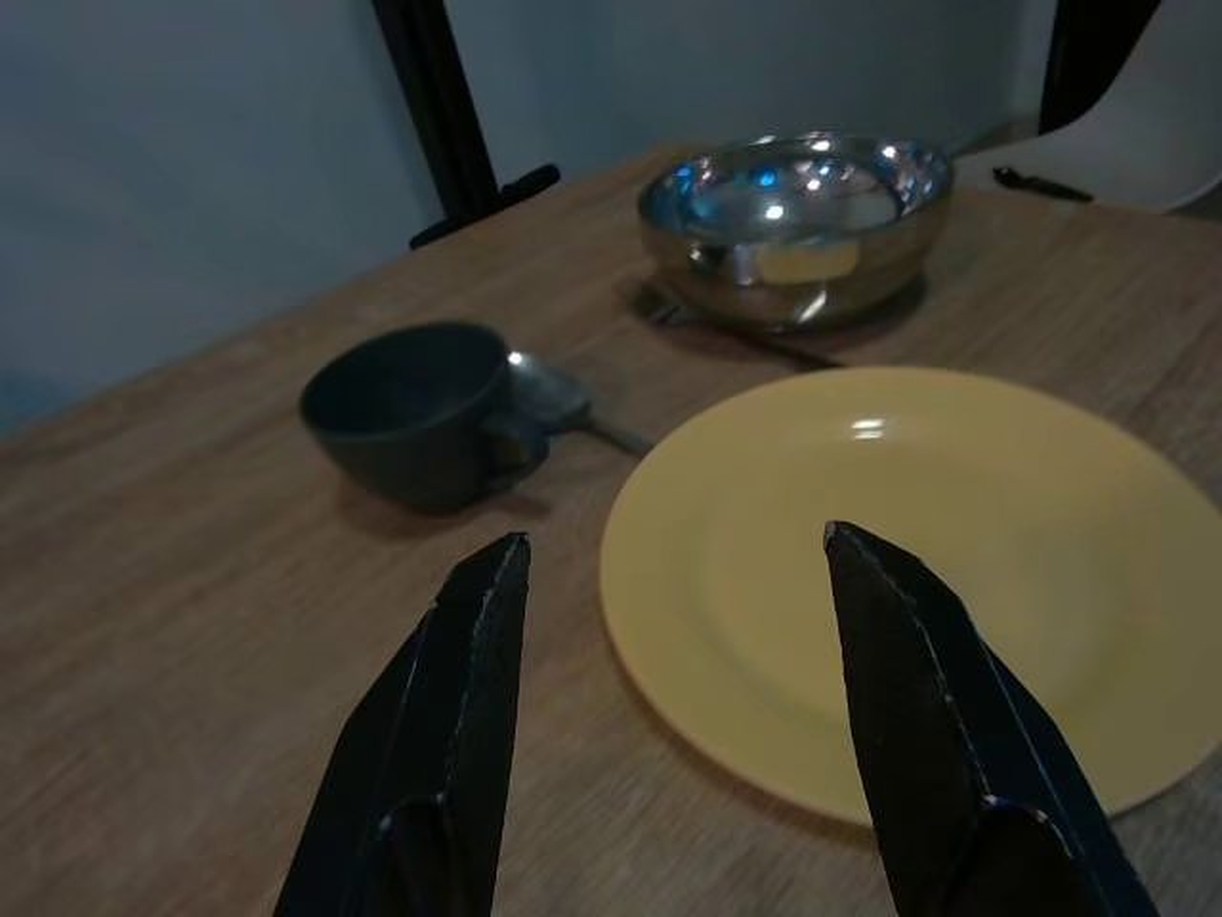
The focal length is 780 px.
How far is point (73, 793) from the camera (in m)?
0.279
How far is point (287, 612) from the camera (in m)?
0.335
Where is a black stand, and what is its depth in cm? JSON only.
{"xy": [417, 33], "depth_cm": 92.5}
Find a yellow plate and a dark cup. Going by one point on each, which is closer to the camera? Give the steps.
Yellow plate: at (1079, 549), depth ≈ 28.2 cm
Dark cup: at (417, 438), depth ≈ 31.3 cm
Comparison: 28.2 < 31.3
Answer: yellow plate
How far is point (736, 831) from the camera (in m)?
0.225
